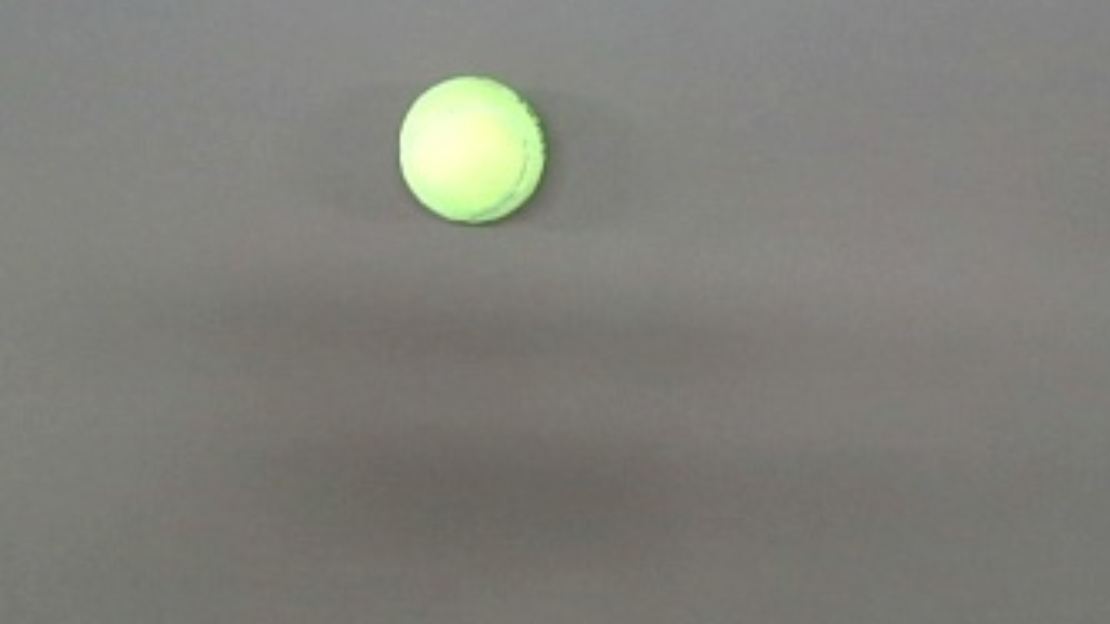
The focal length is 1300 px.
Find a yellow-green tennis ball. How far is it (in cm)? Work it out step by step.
Pixel: (471, 135)
Endpoints: (401, 150), (545, 150)
Apparent span = 545 − 401 = 144 px
True span ≈ 6.4 cm
Distance from the camera = focal length × true span ÷ apparent span = 1300 × 6.4 ÷ 144 = 57.8 cm
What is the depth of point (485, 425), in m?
0.64
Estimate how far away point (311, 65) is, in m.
0.61
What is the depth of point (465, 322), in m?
0.63
